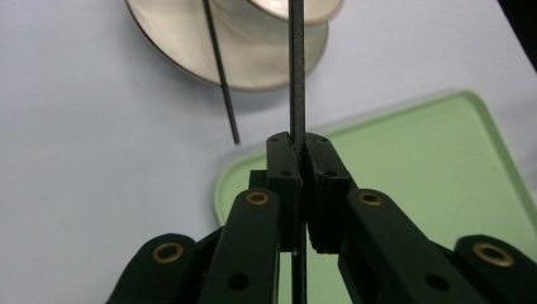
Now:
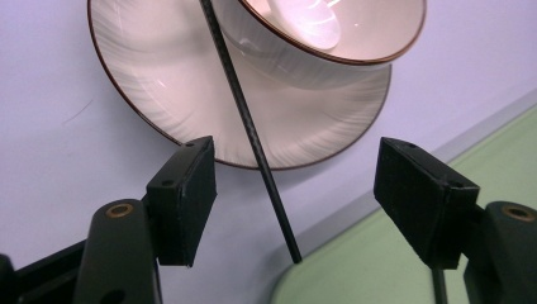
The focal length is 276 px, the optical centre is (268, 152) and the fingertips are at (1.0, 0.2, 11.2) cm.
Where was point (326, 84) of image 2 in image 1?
[272, 37]
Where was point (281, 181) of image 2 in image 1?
[238, 108]
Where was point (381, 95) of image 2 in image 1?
[317, 53]
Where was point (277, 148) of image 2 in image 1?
[238, 82]
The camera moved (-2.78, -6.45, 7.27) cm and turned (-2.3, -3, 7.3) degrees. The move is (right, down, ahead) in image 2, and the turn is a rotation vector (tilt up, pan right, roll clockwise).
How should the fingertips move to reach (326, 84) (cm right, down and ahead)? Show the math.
In image 1: (272, 37)
Lens distortion: small
Without the rotation = (272, 37) rotated by (2.3, 3, -7.3) degrees = (271, 23)
Parallax in y = 23 − 84 = -61 px
Pixels from centre = 23 − 152 = -129 px
Depth = (focal length × move down − pixels from centre × move ahead) / parallax = (276 × (-6.45) − (-129) × 7.27) / (-61) = (-1780.2 − (-937.83)) / (-61) = -842.37 / (-61) = 13.8 cm
Right of the camera = (x − centre x) × depth / focal length = (326 − 268) × 13.8 / 276 = 2.9 cm
Down from the camera = (y − centre y) × depth / focal length = (84 − 152) × 13.8 / 276 = -3.4 cm
Offset = (right, down, depth) − fingertips = (2.9, -3.4, 13.8) − (1.0, 0.2, 11.2) = (1.9, -3.6, 2.6) cm
Is that point where the fingertips would close? no
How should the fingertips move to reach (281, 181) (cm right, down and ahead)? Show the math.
In image 1: (238, 108)
Lens distortion: small
Without the rotation = (238, 108) rotated by (2.3, 3, -7.3) degrees = (246, 100)
Parallax in y = 100 − 181 = -81 px
Pixels from centre = 100 − 152 = -52 px
Depth = (focal length × move down − pixels from centre × move ahead) / parallax = (276 × (-6.45) − (-52) × 7.27) / (-81) = (-1780.2 − (-378.04)) / (-81) = -1402.16 / (-81) = 17.3 cm
Right of the camera = (x − centre x) × depth / focal length = (281 − 268) × 17.3 / 276 = 0.8 cm
Down from the camera = (y − centre y) × depth / focal length = (181 − 152) × 17.3 / 276 = 1.8 cm
Offset = (right, down, depth) − fingertips = (0.8, 1.8, 17.3) − (1.0, 0.2, 11.2) = (-0.2, 1.6, 6.1) cm
Is that point where the fingertips would close? no
